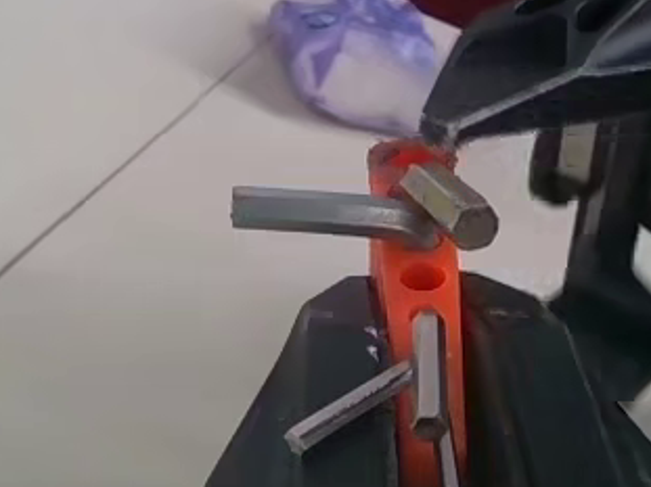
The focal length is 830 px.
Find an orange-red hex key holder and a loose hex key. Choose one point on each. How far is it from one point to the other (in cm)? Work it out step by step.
Orange-red hex key holder: at (415, 299), depth: about 8.2 cm
Loose hex key: at (344, 214), depth: about 8.7 cm
Offset in the image plane: about 1.1 cm
Depth offset = 8.7 - 8.2 = 0.5 cm
Total distance = sqrt(offset in the image plane^2 + depth offset^2) = sqrt(1.1^2 + 0.5^2) = 1.2 cm
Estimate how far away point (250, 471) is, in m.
0.065
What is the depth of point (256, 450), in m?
0.067
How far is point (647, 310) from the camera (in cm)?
16.0
